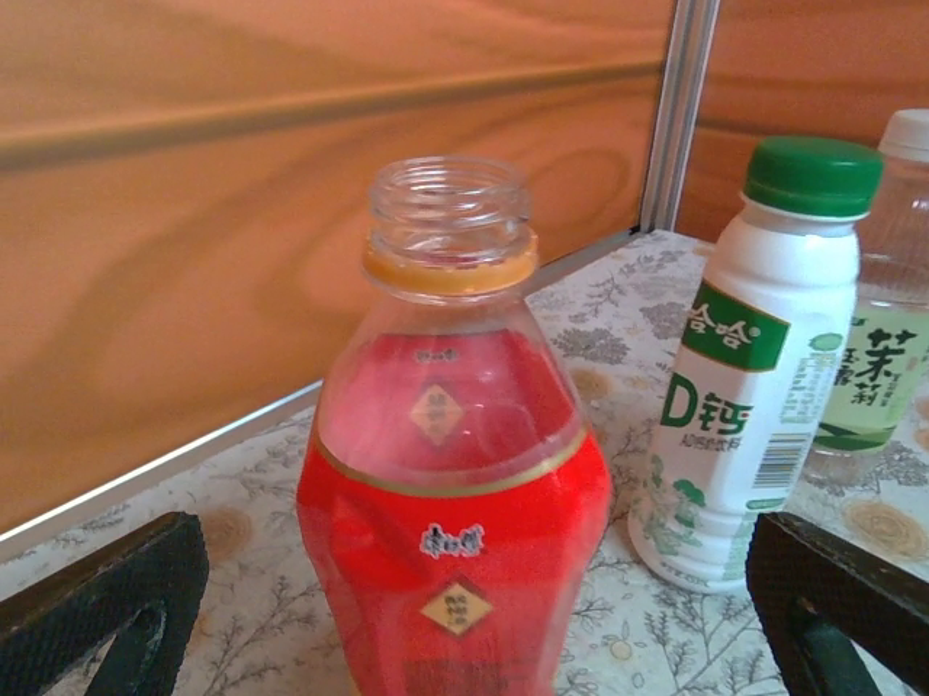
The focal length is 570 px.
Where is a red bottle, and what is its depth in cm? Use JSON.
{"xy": [453, 493], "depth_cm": 9.6}
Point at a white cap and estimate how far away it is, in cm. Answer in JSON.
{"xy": [905, 141], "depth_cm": 25.0}
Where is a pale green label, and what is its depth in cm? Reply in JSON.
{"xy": [889, 340], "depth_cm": 27.5}
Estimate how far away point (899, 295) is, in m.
0.266
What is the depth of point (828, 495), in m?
0.324
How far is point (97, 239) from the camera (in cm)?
30.8
